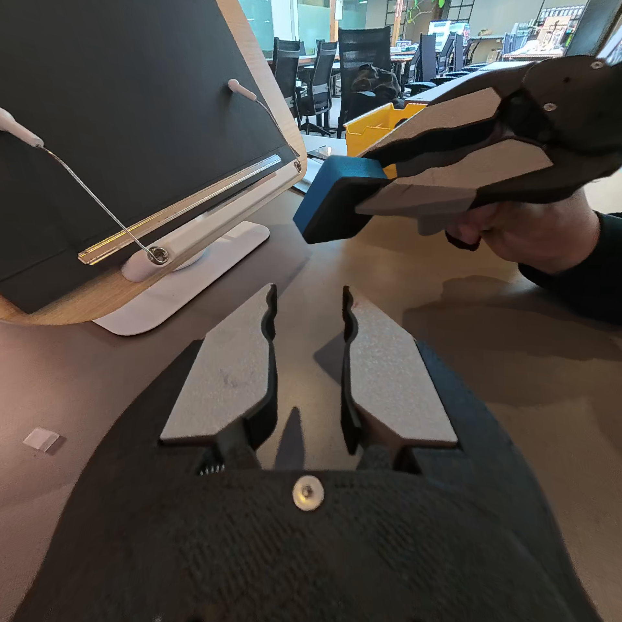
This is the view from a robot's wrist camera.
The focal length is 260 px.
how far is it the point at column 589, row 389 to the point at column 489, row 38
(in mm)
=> 7178 millimetres
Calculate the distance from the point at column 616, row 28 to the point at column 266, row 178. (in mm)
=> 6823 millimetres
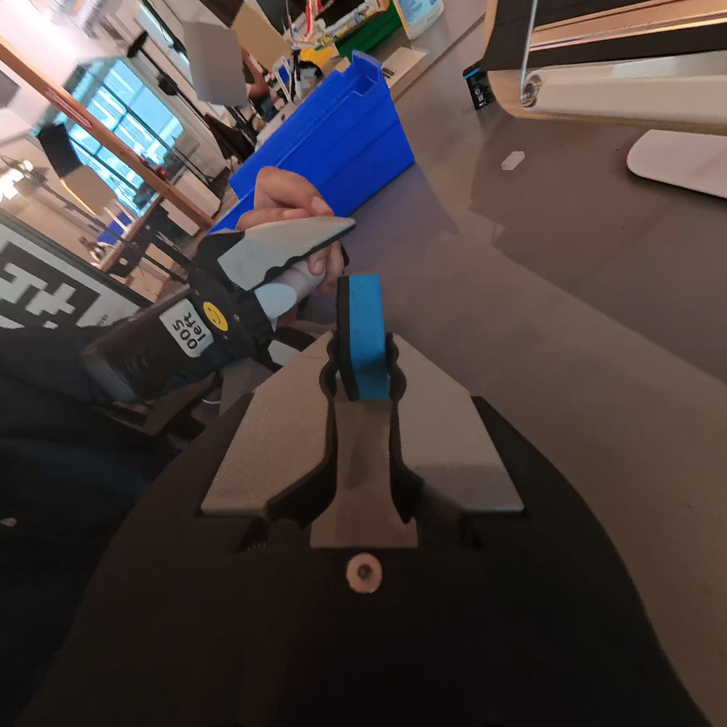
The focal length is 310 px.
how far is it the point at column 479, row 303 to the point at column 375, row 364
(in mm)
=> 125 millimetres
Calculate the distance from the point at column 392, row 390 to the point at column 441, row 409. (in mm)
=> 23 millimetres
